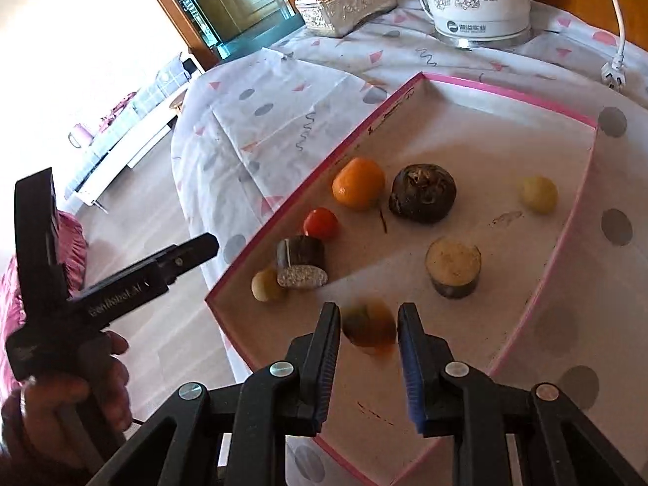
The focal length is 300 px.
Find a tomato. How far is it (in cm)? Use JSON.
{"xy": [321, 223], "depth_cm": 21.8}
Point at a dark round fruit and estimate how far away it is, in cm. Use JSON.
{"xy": [423, 192], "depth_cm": 20.3}
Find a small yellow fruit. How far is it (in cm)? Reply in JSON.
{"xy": [538, 193], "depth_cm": 18.1}
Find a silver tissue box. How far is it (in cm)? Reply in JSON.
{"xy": [348, 1], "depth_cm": 44.5}
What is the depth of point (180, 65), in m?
1.585
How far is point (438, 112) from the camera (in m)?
0.278
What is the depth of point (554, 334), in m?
0.152
